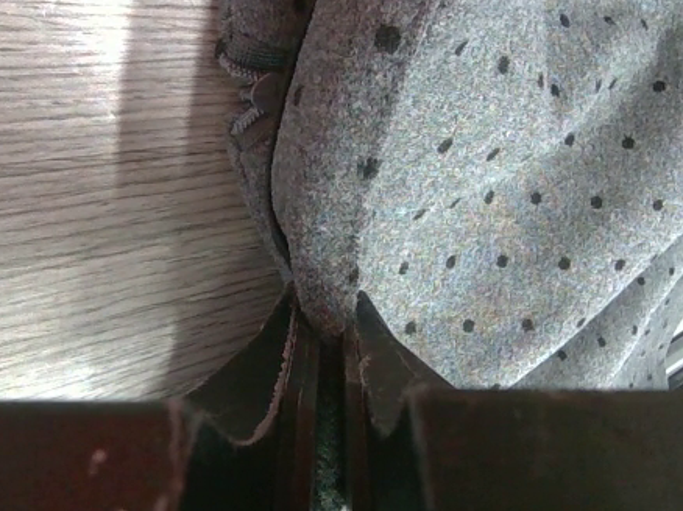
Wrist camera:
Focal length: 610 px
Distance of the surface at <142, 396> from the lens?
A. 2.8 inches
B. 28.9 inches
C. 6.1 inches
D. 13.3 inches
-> C. 6.1 inches
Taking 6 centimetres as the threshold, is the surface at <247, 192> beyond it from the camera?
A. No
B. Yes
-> B. Yes
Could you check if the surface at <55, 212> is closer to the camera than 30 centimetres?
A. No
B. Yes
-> B. Yes
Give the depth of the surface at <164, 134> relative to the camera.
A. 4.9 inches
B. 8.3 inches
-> A. 4.9 inches
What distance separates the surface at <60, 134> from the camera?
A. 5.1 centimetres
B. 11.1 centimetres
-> B. 11.1 centimetres
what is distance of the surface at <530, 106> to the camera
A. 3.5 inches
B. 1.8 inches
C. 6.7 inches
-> C. 6.7 inches
